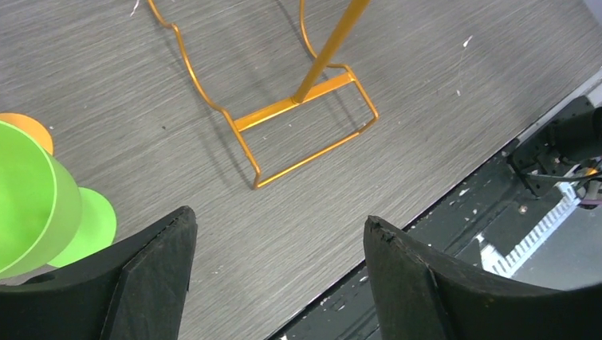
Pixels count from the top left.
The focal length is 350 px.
depth order the surface at (41, 302) vs the surface at (3, 53) - farther	surface at (3, 53)
greater camera distance (the surface at (230, 133), the surface at (88, 193))	surface at (230, 133)
the surface at (3, 53) / the surface at (363, 15) distance (cm)	41.2
Distance (the surface at (88, 193), the surface at (41, 302)) (cm)	31.1
range to the surface at (446, 37) (cm)	50.4
the surface at (418, 218) distance from lens (cm)	42.3
line length the surface at (446, 37) to the surface at (230, 133) (cm)	34.8
